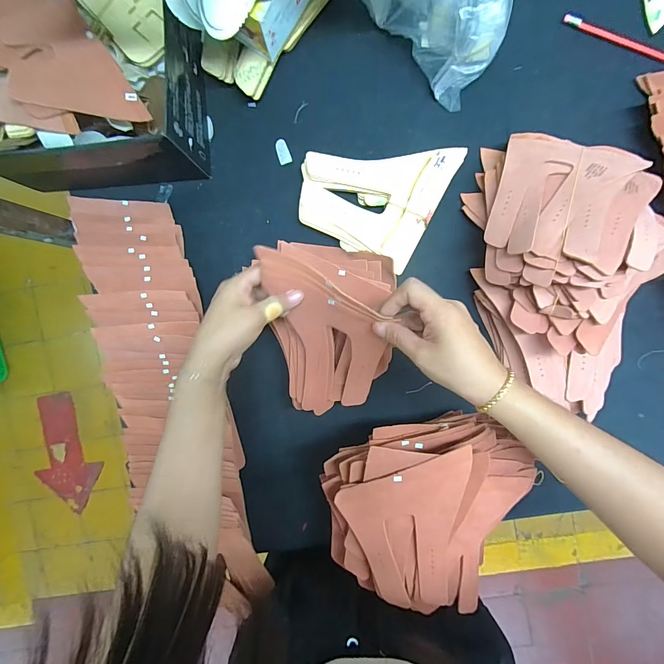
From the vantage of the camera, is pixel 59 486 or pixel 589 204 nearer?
pixel 589 204

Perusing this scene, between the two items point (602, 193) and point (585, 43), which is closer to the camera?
point (602, 193)

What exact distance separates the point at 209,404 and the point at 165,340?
18.8 cm

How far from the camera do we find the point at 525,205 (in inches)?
15.17

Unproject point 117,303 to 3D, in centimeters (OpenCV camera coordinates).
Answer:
(-28.6, -3.8, 46.3)

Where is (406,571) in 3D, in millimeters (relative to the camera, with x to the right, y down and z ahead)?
(79, 253, 367)

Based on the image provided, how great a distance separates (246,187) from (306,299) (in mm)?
216

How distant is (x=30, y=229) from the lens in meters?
0.418

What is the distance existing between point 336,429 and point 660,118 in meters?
0.543

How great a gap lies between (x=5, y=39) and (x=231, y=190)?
0.262 m

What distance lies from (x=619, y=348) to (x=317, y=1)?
0.583m

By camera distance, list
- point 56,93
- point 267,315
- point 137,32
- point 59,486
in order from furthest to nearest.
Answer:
1. point 59,486
2. point 137,32
3. point 56,93
4. point 267,315

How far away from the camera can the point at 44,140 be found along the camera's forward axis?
0.379 metres

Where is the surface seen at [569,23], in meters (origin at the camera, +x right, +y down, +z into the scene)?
(0.293, -0.381, 0.430)

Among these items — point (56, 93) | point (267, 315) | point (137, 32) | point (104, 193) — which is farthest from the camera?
point (104, 193)

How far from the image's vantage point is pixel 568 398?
41.8 centimetres

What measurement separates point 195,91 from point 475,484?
0.549 m

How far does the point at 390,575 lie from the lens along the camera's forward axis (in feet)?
1.211

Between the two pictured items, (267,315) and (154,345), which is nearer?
(267,315)

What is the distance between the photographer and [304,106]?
460mm

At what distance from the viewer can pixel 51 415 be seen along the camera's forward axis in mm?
1304

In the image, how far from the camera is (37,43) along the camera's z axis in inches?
14.73

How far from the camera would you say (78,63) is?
380 mm
